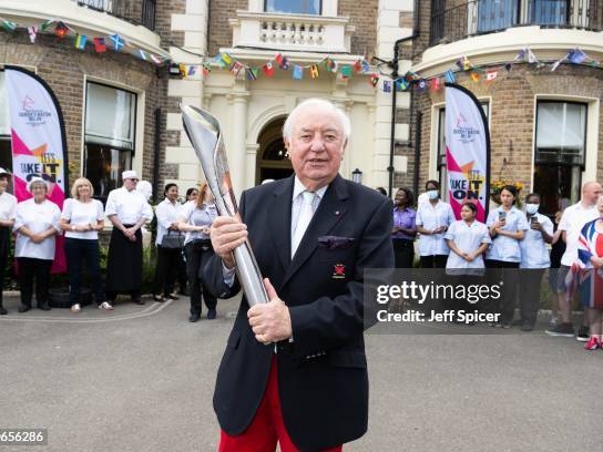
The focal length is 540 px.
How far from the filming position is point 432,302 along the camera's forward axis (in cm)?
700

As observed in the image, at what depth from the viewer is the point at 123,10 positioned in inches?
446

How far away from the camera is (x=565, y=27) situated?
1093cm

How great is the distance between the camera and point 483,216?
9392 millimetres

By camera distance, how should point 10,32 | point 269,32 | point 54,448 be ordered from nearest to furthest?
1. point 54,448
2. point 10,32
3. point 269,32

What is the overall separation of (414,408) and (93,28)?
360 inches

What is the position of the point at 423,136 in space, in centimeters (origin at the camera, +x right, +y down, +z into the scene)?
(273, -199, 1211)

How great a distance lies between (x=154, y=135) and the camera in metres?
11.8

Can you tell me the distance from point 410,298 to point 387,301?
15.7 ft

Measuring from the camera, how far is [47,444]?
3.49 m

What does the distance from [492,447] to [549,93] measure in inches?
360

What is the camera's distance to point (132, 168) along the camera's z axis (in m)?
11.5

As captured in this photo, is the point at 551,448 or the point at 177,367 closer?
the point at 551,448

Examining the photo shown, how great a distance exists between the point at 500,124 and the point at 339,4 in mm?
4616

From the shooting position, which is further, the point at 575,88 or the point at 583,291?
the point at 575,88

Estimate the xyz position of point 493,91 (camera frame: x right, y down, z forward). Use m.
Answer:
(3.93, -2.75, 11.10)

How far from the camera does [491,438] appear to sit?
3745mm

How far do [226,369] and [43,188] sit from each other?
21.6 ft

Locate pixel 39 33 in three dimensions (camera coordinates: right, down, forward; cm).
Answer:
(-479, -352, 996)

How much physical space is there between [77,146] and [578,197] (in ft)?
33.3

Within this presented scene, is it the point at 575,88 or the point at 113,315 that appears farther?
the point at 575,88

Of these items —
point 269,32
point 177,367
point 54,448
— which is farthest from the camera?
point 269,32

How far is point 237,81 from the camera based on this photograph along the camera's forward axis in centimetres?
1201
